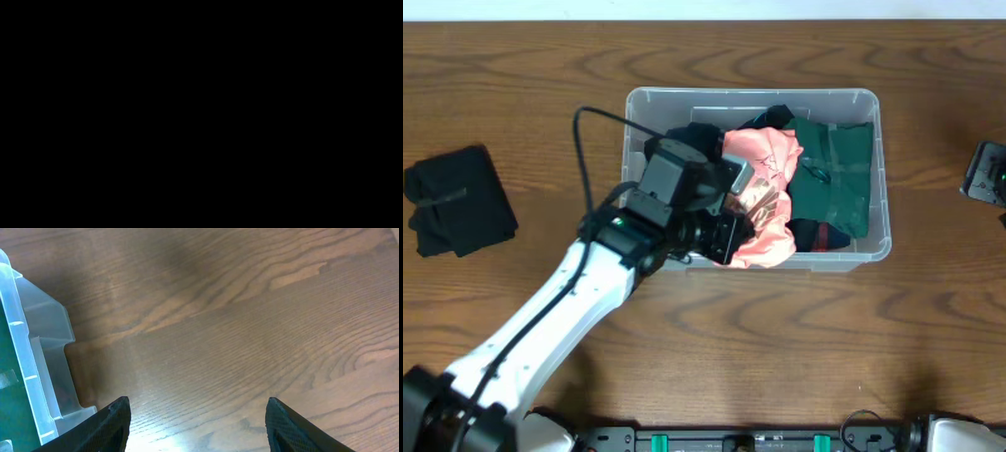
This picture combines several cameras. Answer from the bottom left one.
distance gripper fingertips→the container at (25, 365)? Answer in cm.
17.6 centimetres
